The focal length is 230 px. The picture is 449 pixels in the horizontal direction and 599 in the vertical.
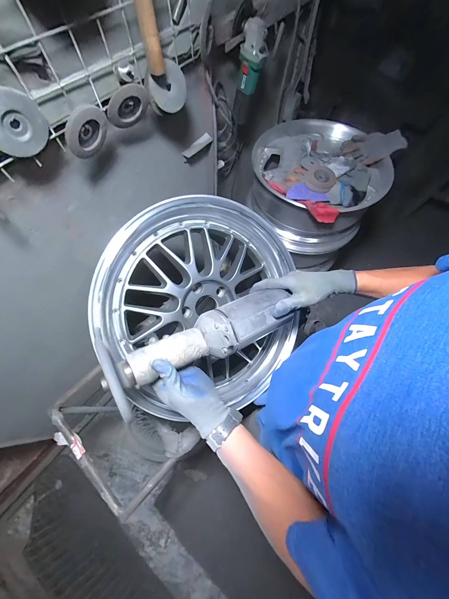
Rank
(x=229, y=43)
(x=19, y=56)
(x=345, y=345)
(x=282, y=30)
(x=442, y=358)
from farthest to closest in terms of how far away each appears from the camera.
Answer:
1. (x=282, y=30)
2. (x=229, y=43)
3. (x=19, y=56)
4. (x=345, y=345)
5. (x=442, y=358)

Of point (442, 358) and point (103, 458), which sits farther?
point (103, 458)

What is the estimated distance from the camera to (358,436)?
0.193 meters

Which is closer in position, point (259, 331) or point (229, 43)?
point (259, 331)

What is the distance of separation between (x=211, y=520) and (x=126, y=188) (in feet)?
4.492

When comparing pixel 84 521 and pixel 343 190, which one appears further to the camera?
pixel 84 521

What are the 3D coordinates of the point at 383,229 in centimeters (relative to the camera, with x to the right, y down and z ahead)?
(118.3, -51.6, 172.6)

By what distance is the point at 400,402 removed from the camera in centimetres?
18.1

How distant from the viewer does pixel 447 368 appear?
17.2 centimetres

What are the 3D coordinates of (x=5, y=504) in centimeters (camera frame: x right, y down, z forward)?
(-97.3, 91.2, 103.4)

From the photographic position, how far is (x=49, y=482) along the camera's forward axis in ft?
3.594

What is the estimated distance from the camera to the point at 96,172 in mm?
563

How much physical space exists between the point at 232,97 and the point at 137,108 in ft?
1.762

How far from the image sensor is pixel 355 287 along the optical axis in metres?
0.445

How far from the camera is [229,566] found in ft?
3.250

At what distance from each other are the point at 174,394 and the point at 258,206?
777mm

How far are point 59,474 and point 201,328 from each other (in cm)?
127.3

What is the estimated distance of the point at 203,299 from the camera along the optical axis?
593mm

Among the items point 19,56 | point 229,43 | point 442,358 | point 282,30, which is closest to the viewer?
point 442,358

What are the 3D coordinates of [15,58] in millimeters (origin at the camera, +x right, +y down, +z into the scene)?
(-306, -352, 340)

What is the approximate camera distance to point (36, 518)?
1.031 meters

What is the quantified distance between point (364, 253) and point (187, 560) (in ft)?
6.958

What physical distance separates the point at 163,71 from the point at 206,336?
54.3 centimetres
